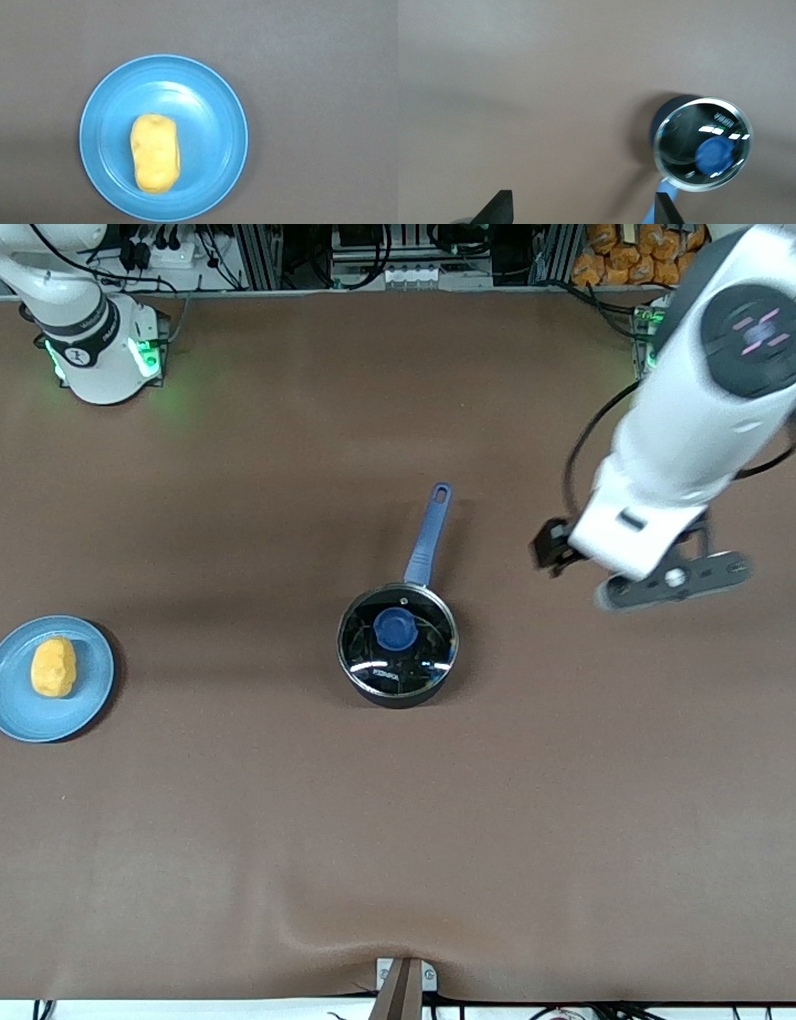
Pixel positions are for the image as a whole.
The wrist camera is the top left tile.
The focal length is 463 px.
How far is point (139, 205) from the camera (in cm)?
56.1
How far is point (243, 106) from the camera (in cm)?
55.3
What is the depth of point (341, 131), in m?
0.558
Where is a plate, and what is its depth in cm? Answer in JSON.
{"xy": [212, 139], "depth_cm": 55.4}
